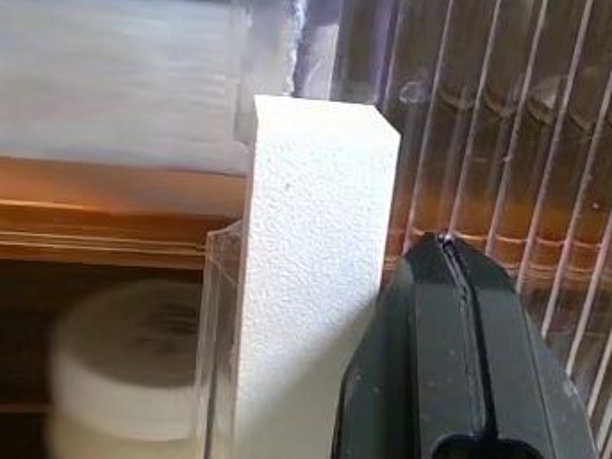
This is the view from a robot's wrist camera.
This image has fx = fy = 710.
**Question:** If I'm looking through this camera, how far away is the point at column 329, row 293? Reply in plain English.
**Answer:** The point at column 329, row 293 sits 9.4 centimeters from the camera.

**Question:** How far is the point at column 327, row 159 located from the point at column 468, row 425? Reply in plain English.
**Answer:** The 3D distance between the point at column 327, row 159 and the point at column 468, row 425 comes to 3.8 centimeters.

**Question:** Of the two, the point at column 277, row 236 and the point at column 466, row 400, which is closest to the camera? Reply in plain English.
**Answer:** Looking at the point at column 277, row 236 and the point at column 466, row 400, the camera sits closer to the point at column 466, row 400.

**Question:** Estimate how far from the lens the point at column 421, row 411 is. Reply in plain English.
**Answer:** The camera depth at the point at column 421, row 411 is 6.7 centimeters.

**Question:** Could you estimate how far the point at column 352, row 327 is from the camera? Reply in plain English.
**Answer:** The distance from the camera to the point at column 352, row 327 is 9.4 centimeters.

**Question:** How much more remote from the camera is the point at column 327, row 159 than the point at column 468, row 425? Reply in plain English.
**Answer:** The distance from the camera to the point at column 327, row 159 minus the distance to the point at column 468, row 425 comes out to 2.3 centimeters.

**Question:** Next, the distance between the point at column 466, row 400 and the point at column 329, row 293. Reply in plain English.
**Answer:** The direct distance between the point at column 466, row 400 and the point at column 329, row 293 works out to 3.0 centimeters.

